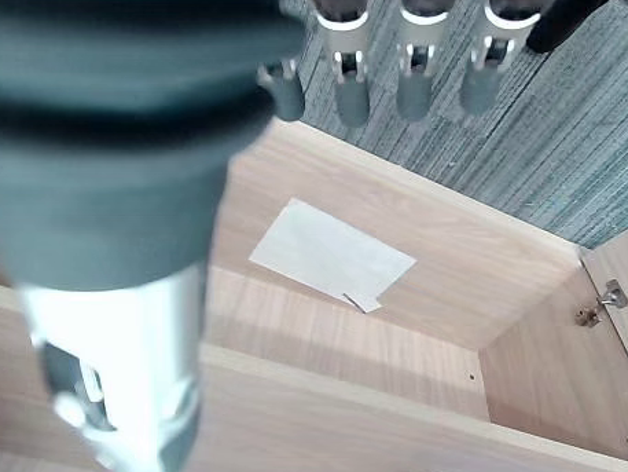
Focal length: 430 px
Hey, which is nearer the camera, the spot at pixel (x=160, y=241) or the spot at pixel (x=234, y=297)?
The spot at pixel (x=160, y=241) sits closer.
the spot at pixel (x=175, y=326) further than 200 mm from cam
no
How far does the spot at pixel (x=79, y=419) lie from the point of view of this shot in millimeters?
Estimated at 116 mm.
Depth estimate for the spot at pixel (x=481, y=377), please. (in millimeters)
Roughly 708 mm from the viewpoint.
